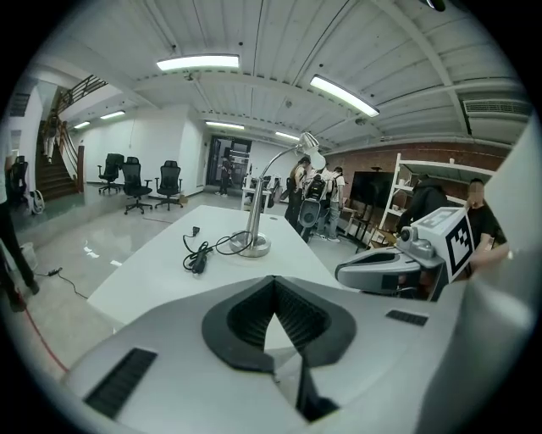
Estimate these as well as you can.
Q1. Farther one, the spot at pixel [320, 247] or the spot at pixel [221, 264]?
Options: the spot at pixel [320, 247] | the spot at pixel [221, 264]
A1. the spot at pixel [320, 247]

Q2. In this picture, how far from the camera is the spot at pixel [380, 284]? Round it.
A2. 0.1 m.

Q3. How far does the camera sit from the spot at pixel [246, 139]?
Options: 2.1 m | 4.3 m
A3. 4.3 m

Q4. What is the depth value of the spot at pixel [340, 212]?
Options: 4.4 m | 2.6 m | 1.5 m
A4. 2.6 m

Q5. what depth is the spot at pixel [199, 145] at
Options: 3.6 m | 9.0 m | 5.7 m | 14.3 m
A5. 3.6 m

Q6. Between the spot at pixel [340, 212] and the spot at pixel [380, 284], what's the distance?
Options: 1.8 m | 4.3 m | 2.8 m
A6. 2.8 m

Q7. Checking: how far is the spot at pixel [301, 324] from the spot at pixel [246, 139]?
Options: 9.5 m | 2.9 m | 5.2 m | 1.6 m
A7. 5.2 m

